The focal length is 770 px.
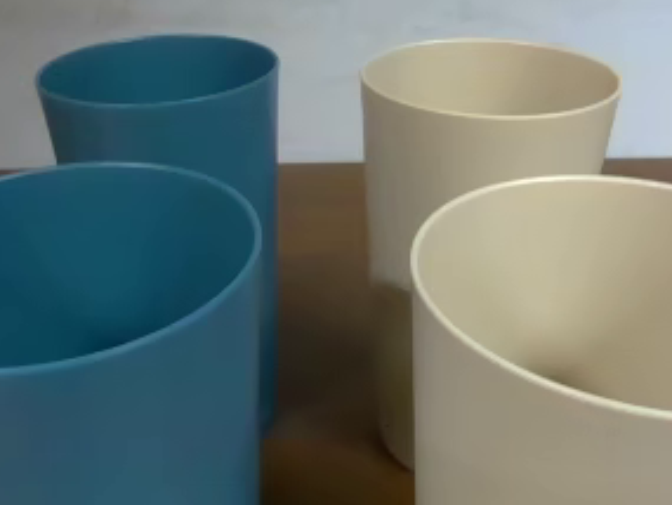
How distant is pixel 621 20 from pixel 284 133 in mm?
270

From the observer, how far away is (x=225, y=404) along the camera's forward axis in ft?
0.52

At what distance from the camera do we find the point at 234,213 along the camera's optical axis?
0.18m

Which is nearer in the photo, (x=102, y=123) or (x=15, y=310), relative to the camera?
(x=15, y=310)

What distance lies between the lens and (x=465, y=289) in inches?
7.36

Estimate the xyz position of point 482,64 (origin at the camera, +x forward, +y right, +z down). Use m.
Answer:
(0.307, 0.058, -0.075)

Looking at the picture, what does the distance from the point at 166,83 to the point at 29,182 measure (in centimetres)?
13.6

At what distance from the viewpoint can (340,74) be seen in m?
0.59

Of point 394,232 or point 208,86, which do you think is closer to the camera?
point 394,232

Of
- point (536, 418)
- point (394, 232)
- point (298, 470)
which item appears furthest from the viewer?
point (298, 470)

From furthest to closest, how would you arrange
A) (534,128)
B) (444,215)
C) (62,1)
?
(62,1)
(534,128)
(444,215)

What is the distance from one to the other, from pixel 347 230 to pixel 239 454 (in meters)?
0.36

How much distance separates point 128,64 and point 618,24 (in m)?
0.41

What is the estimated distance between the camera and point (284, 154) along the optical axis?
0.63m

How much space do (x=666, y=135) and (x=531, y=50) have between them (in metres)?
0.37

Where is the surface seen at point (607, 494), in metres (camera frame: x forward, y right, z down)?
(0.124, 0.044, 0.039)

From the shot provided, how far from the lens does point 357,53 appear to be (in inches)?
23.08

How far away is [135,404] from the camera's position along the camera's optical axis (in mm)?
138

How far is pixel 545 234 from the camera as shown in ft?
0.64

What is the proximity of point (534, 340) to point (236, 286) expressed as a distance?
0.322ft

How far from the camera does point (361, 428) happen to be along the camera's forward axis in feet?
1.17

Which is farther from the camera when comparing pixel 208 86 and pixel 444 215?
pixel 208 86

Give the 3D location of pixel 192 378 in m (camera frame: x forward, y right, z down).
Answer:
(0.144, -0.027, 0.024)
